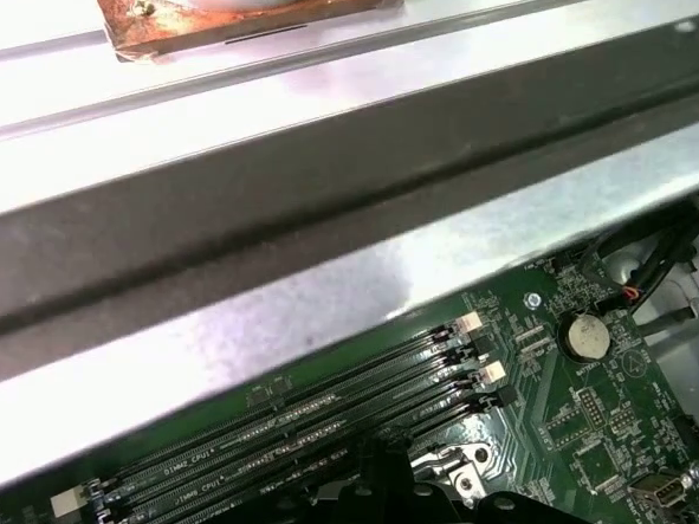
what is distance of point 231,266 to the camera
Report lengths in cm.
Depth: 3.8 cm.
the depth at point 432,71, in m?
The depth is 0.255 m.
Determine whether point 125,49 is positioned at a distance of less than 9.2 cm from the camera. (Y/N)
N
